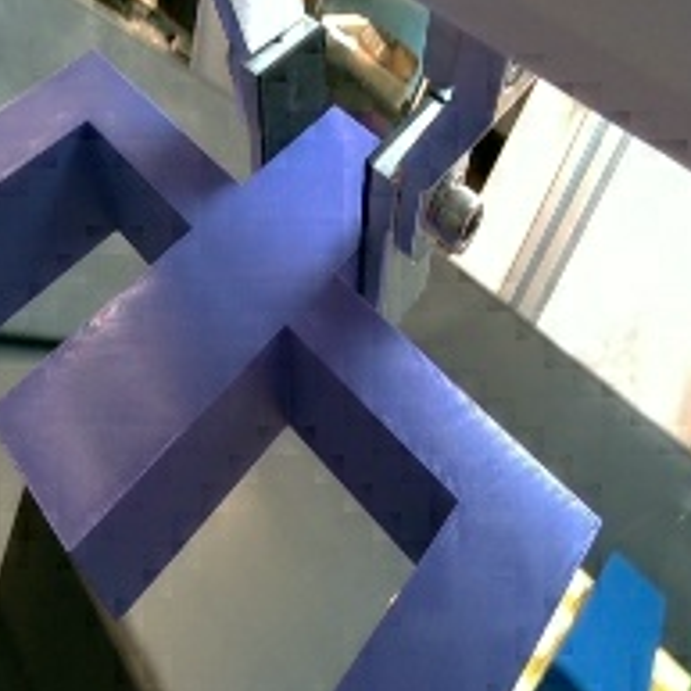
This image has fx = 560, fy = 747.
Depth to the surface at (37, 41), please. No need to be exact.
0.37 m
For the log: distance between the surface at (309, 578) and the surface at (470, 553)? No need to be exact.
0.26 m
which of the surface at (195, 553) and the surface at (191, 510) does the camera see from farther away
The surface at (195, 553)
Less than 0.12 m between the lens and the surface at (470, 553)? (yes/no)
Yes
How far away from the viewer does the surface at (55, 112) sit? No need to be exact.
0.14 m
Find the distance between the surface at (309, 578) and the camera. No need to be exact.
0.33 m
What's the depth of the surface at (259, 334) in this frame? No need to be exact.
0.11 m
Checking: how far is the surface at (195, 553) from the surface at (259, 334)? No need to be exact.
0.21 m
